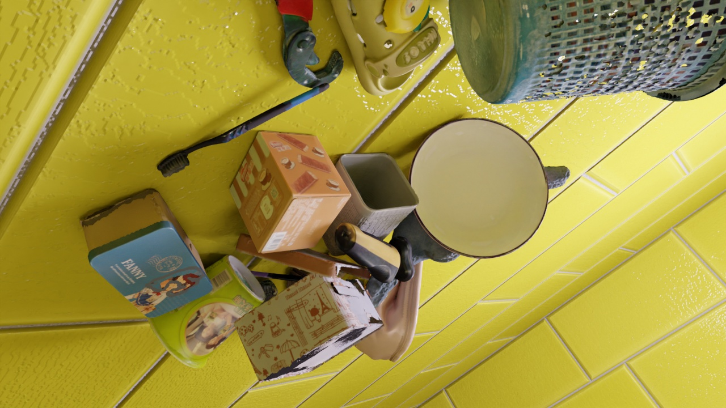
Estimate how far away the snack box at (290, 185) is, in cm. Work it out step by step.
Edge pixels: (284, 132), (284, 251)
Physical size ≈ 13.1 cm
Apparent size = 251 - 132 = 119 px
Focal length ≈ 520 px
Distance = focal length * physical size / apparent size = 520 * 13.1 / 119 = 57.2 cm
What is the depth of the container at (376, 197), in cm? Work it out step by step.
Edge pixels: (343, 154), (343, 254)
Physical size ≈ 13.2 cm
Apparent size = 254 - 154 = 100 px
Distance = focal length * physical size / apparent size = 520 * 13.2 / 100 = 68.6 cm
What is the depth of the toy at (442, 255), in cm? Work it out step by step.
Edge pixels: (365, 287), (567, 166)
Physical size ≈ 35.0 cm
Apparent size = sqrt((567 - 365)^2 + (287 - 166)^2) = 235 px
Distance = focal length * physical size / apparent size = 520 * 35.0 / 235 = 77.4 cm
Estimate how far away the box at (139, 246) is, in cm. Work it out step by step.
Edge pixels: (115, 203), (170, 311)
Physical size ≈ 13.4 cm
Apparent size = sqrt((170 - 115)^2 + (311 - 203)^2) = 121 px
Distance = focal length * physical size / apparent size = 520 * 13.4 / 121 = 57.6 cm
